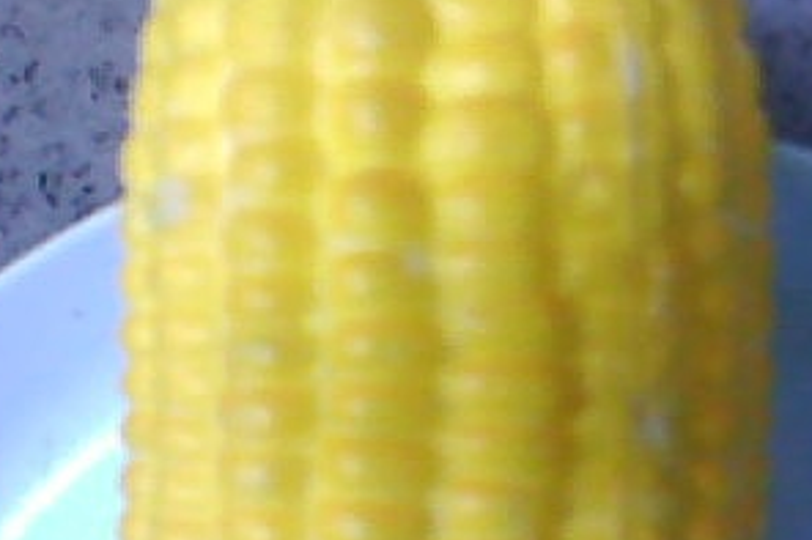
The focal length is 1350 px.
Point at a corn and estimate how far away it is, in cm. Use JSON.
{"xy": [451, 152], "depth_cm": 8.7}
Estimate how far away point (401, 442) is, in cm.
8.6
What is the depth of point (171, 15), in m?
0.100
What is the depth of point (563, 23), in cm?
9.0
